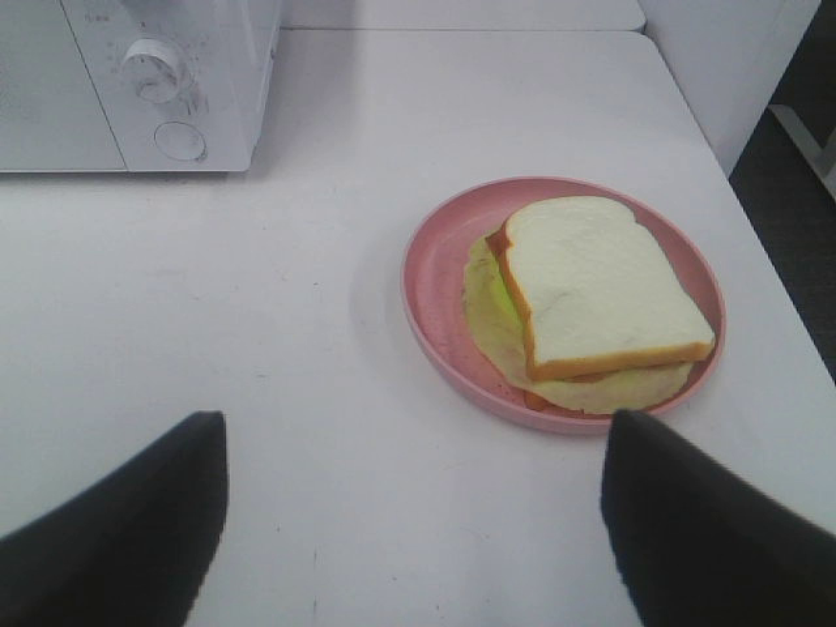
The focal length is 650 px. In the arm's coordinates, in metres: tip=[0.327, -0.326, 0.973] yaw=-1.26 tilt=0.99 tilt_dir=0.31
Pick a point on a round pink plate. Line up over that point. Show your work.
Round pink plate: pixel (431, 280)
Spot straight below the gripper: below the picture
Gap right in the picture ≈ 0.020 m
Gap up in the picture ≈ 0.227 m
Picture right, in the arm's axes = (cos(yaw), sin(yaw)) = (cos(-1.26), sin(-1.26)) = (0.306, -0.952)
Picture up, in the arm's axes = (-sin(yaw), cos(yaw)) = (0.952, 0.306)
Move = gap right × picture right + gap up × picture up = 0.020 × (0.306, -0.952) + 0.227 × (0.952, 0.306) = (0.222, 0.050) m
Target = tip + move = (0.327, -0.326) + (0.222, 0.050) = (0.549, -0.276) m
Length of the move = √(0.222² + 0.050²) = 0.228 m
Lined up before moving (within 0.02 m)? 0.228 ≥ 0.02, so no
